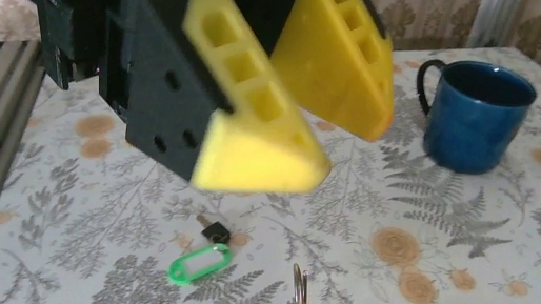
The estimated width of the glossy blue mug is 0.091 m.
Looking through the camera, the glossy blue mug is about 0.370 m away.
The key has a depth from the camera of 0.310 m.
